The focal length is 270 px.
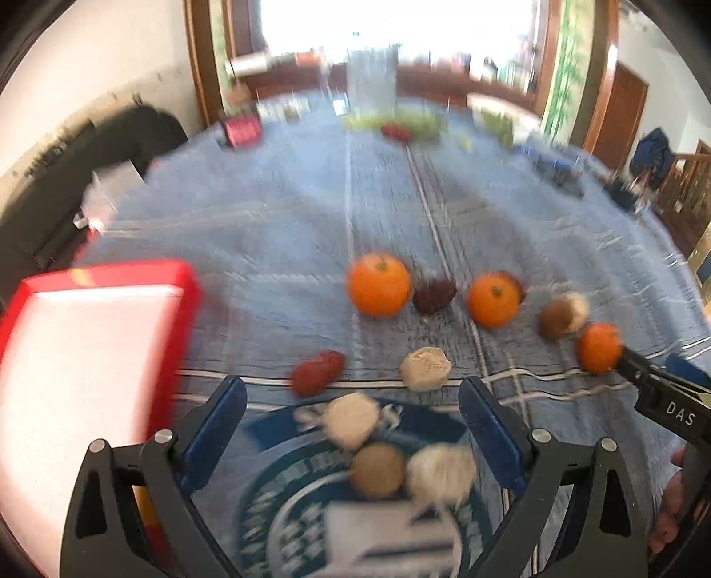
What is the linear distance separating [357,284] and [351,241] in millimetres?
61

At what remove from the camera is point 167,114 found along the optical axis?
31.78 inches

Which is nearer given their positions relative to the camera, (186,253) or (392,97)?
(186,253)

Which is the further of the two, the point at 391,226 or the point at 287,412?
the point at 391,226

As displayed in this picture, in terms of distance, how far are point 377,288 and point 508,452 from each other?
96 millimetres

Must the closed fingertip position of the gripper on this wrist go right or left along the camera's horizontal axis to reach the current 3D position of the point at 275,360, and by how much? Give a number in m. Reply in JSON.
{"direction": "left", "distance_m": 0.040}

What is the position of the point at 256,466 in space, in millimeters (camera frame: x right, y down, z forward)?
(-44, 75, 102)

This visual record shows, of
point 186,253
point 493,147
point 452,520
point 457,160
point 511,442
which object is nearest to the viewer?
point 511,442

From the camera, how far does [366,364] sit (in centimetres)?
13.7

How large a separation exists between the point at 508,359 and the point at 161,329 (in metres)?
0.19

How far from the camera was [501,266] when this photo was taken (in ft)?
0.59

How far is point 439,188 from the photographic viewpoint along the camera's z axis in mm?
231

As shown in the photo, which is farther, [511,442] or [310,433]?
[310,433]

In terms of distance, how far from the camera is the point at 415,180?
0.25 metres

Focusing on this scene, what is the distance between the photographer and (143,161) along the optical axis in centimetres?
76.0

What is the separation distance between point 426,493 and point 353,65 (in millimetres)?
478

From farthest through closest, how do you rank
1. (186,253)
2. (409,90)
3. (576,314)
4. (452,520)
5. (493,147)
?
(409,90) > (493,147) > (186,253) > (576,314) > (452,520)

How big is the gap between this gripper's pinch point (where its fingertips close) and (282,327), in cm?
4.7

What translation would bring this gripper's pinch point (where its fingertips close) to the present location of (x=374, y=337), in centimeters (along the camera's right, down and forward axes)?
(1.2, -1.5, 1.6)

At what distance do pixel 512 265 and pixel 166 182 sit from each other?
0.39 metres

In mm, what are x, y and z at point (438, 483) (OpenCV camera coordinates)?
(31, 66, 80)

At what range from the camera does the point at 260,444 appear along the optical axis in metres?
0.11

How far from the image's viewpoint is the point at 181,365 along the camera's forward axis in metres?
0.13

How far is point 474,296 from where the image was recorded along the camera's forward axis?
0.468 ft

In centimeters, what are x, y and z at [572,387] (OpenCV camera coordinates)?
(13.3, 5.2, 12.1)

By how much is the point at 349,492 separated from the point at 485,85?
104.2 cm

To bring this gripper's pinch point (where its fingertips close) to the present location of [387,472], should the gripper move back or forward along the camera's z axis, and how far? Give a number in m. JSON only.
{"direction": "back", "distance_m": 0.039}
